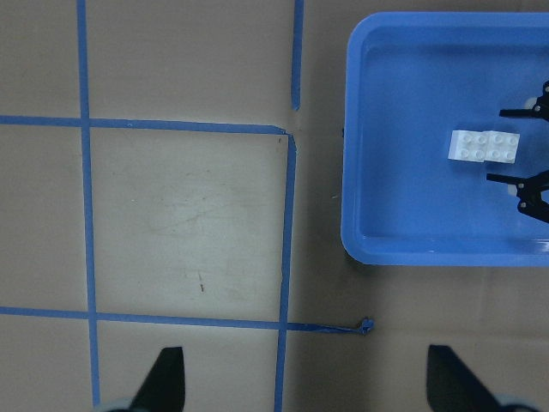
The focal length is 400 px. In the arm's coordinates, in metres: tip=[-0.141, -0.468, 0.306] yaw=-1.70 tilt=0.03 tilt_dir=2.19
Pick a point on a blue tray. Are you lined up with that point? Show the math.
Blue tray: pixel (430, 75)
Where the gripper would land: (295, 220)
Offset right in the image ≈ 0.152 m
Offset up in the image ≈ 0.160 m
Image right, in the arm's axes = (cos(yaw), sin(yaw)) = (cos(-1.70), sin(-1.70)) = (-0.129, -0.992)
Image up, in the arm's axes = (-sin(yaw), cos(yaw)) = (0.992, -0.129)
Move = offset right * image right + offset up * image up = 0.152 * (-0.129, -0.992) + 0.160 * (0.992, -0.129) = (0.139, -0.171) m
New position = tip + move = (-0.141, -0.468) + (0.139, -0.171) = (-0.002, -0.639) m
Distance to move = sqrt(0.139^2 + (-0.171)^2) = 0.220 m
Lined up (within 0.02 m)? 0.220 >= 0.02, so no
